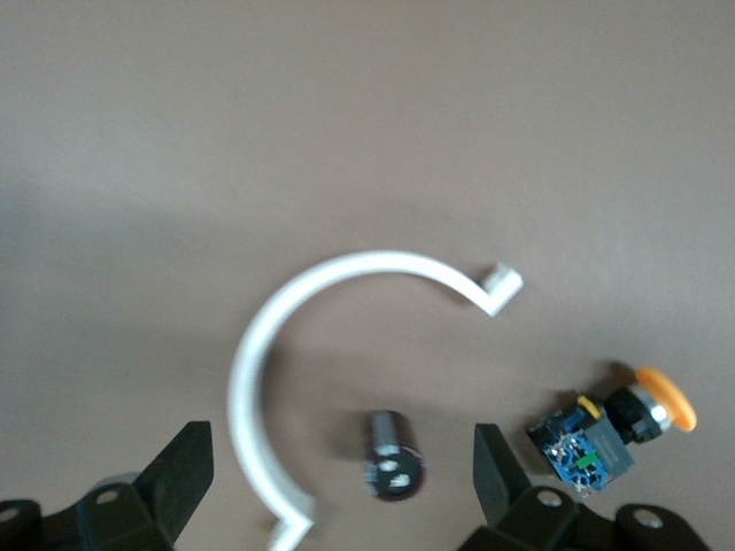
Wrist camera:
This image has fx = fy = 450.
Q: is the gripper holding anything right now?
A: No, the jaws are open with nothing gripped between them.
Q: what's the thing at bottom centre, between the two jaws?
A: Small dark cylinder, looks like a capacitor
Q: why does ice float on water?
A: Ice is less dense than liquid water because water expands as it freezes.
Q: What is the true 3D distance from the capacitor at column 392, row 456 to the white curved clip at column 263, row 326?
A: 8.9 cm
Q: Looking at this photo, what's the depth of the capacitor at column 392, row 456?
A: 20.7 cm
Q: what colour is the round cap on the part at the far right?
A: Orange
